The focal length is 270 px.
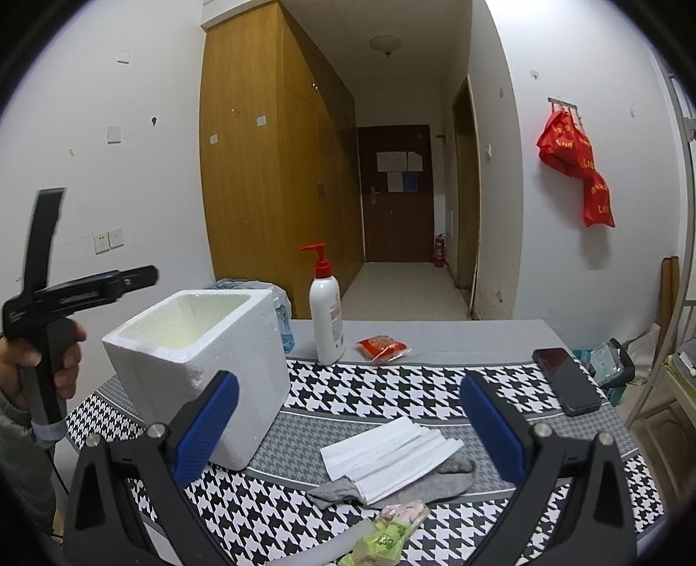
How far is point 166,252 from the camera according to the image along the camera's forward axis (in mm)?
1227

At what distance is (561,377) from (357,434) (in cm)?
32.9

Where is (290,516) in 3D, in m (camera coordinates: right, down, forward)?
(-0.057, 0.217, 0.192)

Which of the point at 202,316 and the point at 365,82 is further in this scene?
the point at 365,82

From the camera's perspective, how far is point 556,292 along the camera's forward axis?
112.0cm

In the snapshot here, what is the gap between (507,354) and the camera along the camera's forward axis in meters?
0.413

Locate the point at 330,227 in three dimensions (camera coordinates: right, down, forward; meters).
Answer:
(-0.158, -0.614, 2.314)

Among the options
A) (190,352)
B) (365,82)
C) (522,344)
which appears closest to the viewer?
(190,352)

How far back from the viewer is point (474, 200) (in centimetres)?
238.0

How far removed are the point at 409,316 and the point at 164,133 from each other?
7.516 ft

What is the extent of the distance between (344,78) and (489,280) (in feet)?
9.428

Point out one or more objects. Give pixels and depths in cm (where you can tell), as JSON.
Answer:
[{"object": "small blue-liquid bottle", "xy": [282, 326]}, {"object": "green snack wrapper", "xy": [387, 535]}, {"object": "white mask", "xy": [391, 453], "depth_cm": 24.6}, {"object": "grey sock", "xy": [439, 479], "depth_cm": 21.5}, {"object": "black phone", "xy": [565, 381], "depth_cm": 29.7}, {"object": "red packet", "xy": [382, 348], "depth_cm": 43.8}]

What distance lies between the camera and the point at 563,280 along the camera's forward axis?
3.559 feet

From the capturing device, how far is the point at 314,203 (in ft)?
6.236

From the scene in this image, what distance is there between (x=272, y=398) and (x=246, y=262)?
141.4 cm

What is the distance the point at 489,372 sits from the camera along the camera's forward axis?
377mm

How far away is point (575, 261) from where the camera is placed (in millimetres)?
1032

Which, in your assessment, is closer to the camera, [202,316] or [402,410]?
[402,410]
